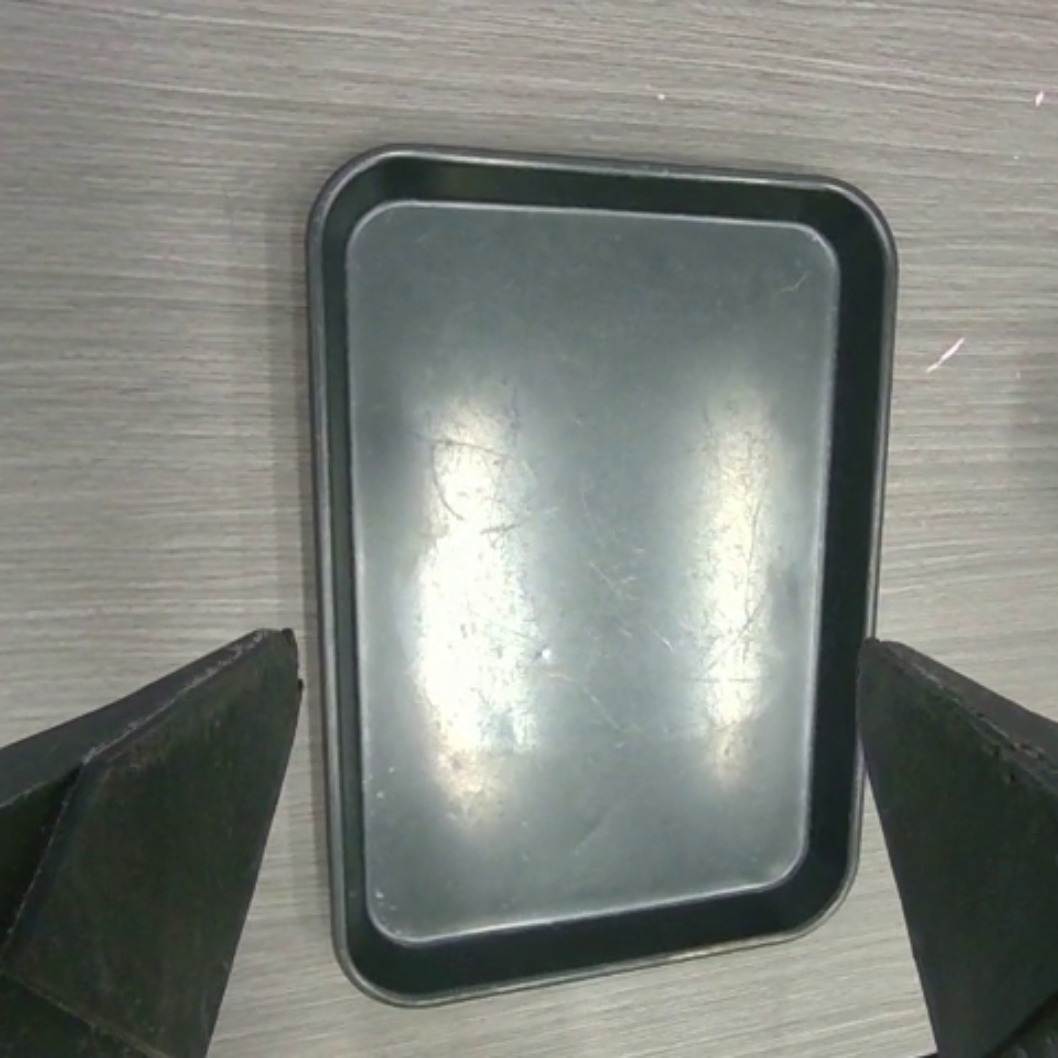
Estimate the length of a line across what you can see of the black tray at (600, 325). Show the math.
Real size ≈ 34.3 cm
Edges: (600, 162), (600, 970)
Apparent size = 970 − 162 = 808 px
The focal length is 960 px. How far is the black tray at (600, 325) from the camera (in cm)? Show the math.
Depth = focal length × real size ÷ apparent size = 960 × 34.3 ÷ 808 = 40.8 cm
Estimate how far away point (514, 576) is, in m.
0.403
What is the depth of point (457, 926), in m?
0.423
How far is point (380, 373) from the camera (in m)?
0.373
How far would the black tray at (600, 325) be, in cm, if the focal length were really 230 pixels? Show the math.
Depth = focal length × real size ÷ apparent size = 230 × 34.3 ÷ 808 = 9.8 cm
